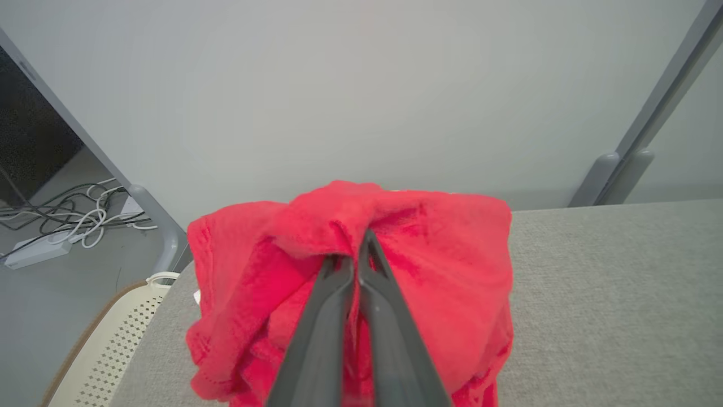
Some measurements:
Which is the far one, the slanted post at pixel 615,172 or the surface at 72,163?

surface at 72,163

I need to know which is nearer the camera, the surface at 137,322 or the surface at 623,327.

surface at 623,327

For the log: distance between the surface at 294,114 and the slanted post at pixel 615,172 in inches? Number only.

25.3

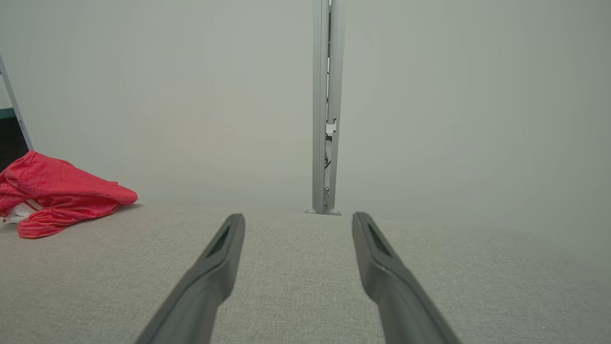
Which is the far one, the garment at pixel 52,195 or the surface at 99,288?

garment at pixel 52,195

I need to know which is nearer the camera, the surface at 207,140 or the surface at 77,334.

surface at 77,334

For the log: distance between the garment at pixel 52,195 and the surface at 99,288 in inches? Number only.

9.6

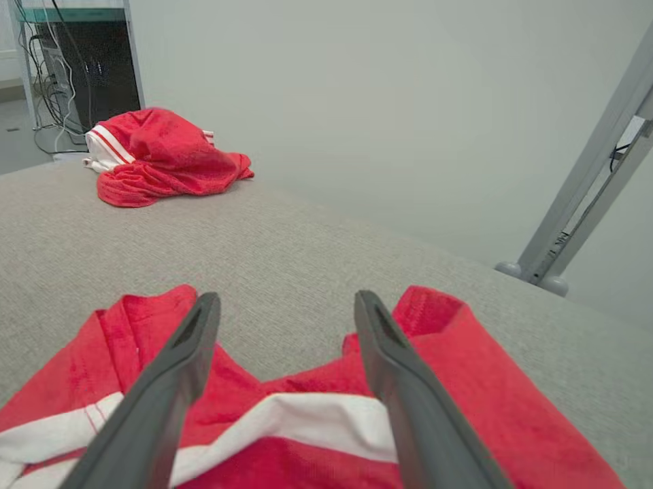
Which is the far one, the surface at 39,293 or the surface at 448,246?

surface at 448,246

I need to know which is nearer the camera, the surface at 650,149 or the surface at 572,236.

surface at 650,149

For the log: distance between the surface at 650,149 and the surface at 572,236 in inches? Number only.

5.7

